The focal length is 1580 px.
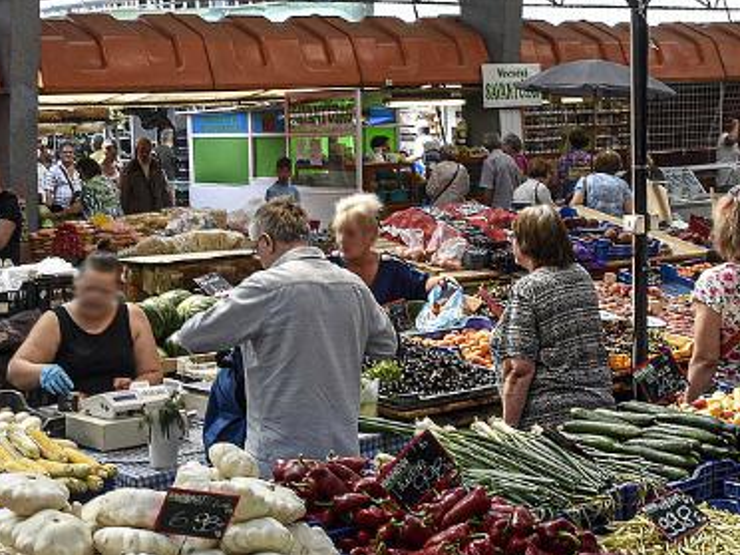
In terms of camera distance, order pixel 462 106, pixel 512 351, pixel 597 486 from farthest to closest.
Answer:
pixel 462 106 → pixel 512 351 → pixel 597 486

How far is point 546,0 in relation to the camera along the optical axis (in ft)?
87.8

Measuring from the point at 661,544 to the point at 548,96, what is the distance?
15.4 m

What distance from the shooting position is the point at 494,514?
175 inches

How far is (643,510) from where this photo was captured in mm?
4782

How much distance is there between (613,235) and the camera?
12616 mm

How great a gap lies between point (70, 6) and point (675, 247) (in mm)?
18187

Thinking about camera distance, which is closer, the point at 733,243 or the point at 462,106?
the point at 733,243

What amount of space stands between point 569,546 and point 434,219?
803 centimetres

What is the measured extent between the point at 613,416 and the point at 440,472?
1314 mm

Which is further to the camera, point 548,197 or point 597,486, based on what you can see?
point 548,197

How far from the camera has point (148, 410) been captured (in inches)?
232

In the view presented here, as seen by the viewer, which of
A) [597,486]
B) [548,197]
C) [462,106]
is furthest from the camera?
[462,106]

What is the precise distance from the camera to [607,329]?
9448 mm

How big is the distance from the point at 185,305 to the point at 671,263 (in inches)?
181

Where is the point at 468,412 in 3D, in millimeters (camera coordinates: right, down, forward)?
(480, 665, 7843)

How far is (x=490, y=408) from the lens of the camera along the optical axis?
7.92 meters

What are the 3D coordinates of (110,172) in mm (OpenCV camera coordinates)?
(-3294, -1342, 19889)

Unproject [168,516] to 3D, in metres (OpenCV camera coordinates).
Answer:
(-0.50, 0.60, 3.92)

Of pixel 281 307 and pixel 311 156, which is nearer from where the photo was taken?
pixel 281 307

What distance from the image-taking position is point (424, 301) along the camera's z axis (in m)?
9.82

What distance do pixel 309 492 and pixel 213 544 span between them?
58 cm

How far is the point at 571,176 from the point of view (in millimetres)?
18377
